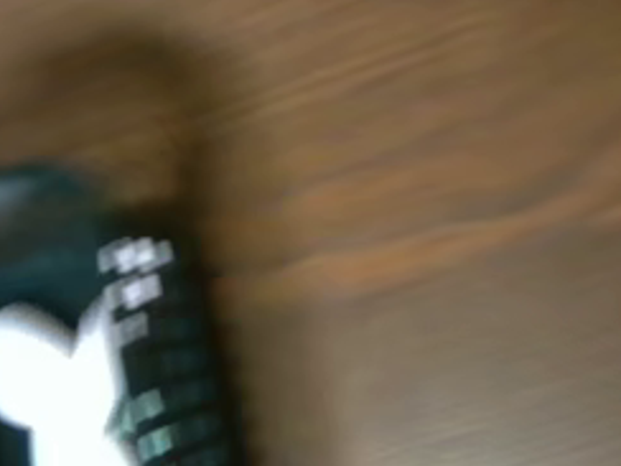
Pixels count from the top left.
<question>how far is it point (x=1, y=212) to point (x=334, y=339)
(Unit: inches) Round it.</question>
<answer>Approximately 5 inches</answer>
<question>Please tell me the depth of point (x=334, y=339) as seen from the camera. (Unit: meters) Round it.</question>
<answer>Approximately 0.32 meters</answer>
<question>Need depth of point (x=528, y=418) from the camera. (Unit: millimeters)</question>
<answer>Approximately 295 millimeters</answer>
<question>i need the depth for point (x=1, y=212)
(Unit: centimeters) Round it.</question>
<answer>Approximately 29 centimeters</answer>
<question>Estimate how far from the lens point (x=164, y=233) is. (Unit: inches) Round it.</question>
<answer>Approximately 13 inches</answer>
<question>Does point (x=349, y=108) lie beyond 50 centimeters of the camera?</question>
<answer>No</answer>
